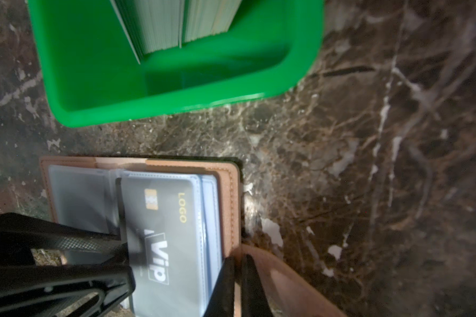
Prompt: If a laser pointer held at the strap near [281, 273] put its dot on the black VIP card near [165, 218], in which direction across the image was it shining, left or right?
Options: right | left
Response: left

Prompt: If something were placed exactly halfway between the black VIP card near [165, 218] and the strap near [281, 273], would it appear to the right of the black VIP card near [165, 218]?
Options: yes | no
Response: yes

